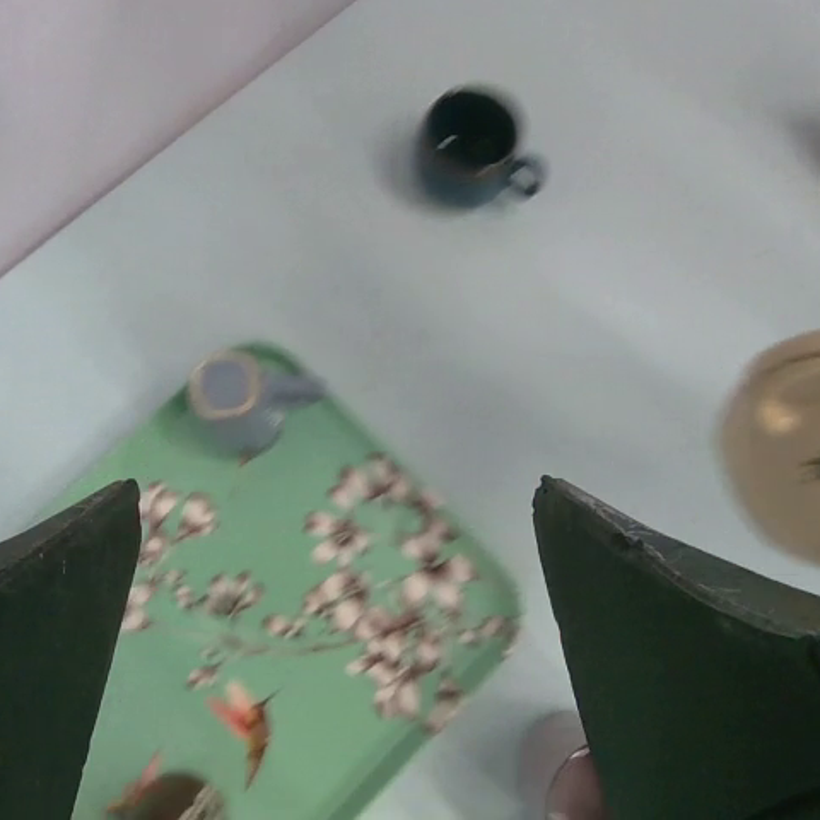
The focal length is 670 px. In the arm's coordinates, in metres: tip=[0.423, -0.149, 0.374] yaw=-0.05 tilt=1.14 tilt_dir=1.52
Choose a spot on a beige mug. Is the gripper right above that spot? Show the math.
Beige mug: pixel (805, 419)
Going straight down, the gripper lands at: (353, 560)
Offset right in the image ≈ 0.170 m
Offset up in the image ≈ 0.038 m
Image right, in the arm's axes = (cos(yaw), sin(yaw)) = (cos(-0.05), sin(-0.05)) = (0.999, -0.050)
Image up, in the arm's axes = (-sin(yaw), cos(yaw)) = (0.050, 0.999)
Move = offset right · image right + offset up · image up = 0.170 · (0.999, -0.050) + 0.038 · (0.050, 0.999) = (0.172, 0.029) m
Goal = tip + move = (0.423, -0.149) + (0.172, 0.029) = (0.595, -0.120) m
Length of the move = √(0.172² + 0.029²) = 0.174 m
Lined up (within 0.02 m)? 0.174 ≥ 0.02, so no
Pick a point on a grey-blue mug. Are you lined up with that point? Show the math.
Grey-blue mug: pixel (474, 171)
Going straight down, the gripper lands at: (353, 560)
Offset right in the image ≈ 0.095 m
Offset up in the image ≈ 0.283 m
Image right, in the arm's axes = (cos(yaw), sin(yaw)) = (cos(-0.05), sin(-0.05)) = (0.999, -0.050)
Image up, in the arm's axes = (-sin(yaw), cos(yaw)) = (0.050, 0.999)
Move = offset right · image right + offset up · image up = 0.095 · (0.999, -0.050) + 0.283 · (0.050, 0.999) = (0.109, 0.278) m
Goal = tip + move = (0.423, -0.149) + (0.109, 0.278) = (0.532, 0.129) m
Length of the move = √(0.109² + 0.278²) = 0.299 m
Lined up (within 0.02 m)? 0.299 ≥ 0.02, so no
